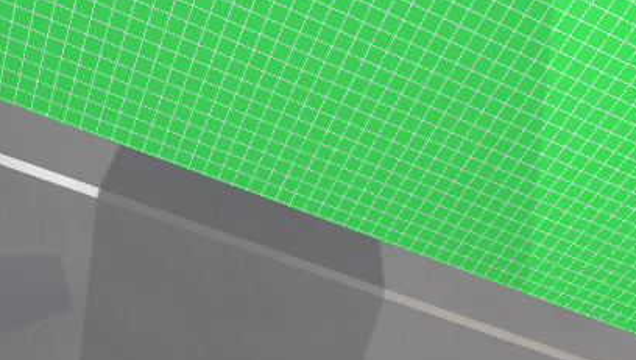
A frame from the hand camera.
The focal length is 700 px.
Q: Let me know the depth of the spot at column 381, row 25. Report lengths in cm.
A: Roughly 112.7 centimetres
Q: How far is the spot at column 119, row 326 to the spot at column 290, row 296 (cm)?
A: Roughly 5.8 centimetres
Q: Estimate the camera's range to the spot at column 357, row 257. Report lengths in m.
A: Roughly 0.227 metres
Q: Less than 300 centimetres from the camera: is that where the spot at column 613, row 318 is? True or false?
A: True
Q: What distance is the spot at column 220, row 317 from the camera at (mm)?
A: Roughly 223 millimetres
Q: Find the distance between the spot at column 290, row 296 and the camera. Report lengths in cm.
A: Roughly 21.9 centimetres
